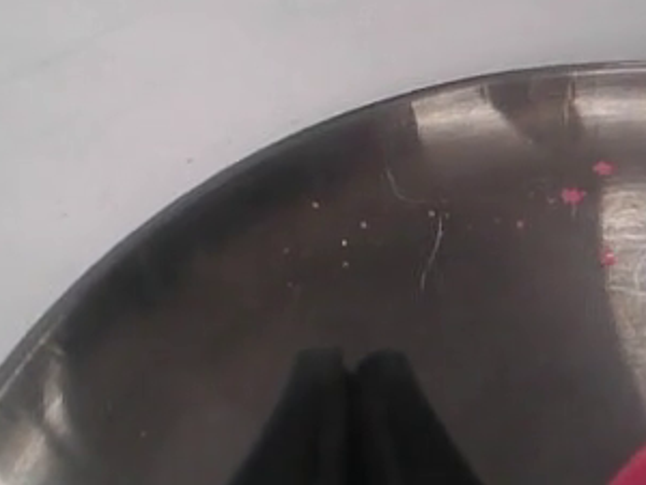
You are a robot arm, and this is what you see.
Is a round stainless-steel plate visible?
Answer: yes
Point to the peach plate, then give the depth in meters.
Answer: I can't answer that: there isn't a peach plate in the photo.
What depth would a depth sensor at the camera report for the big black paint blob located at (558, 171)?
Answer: The camera can't see the big black paint blob from here.
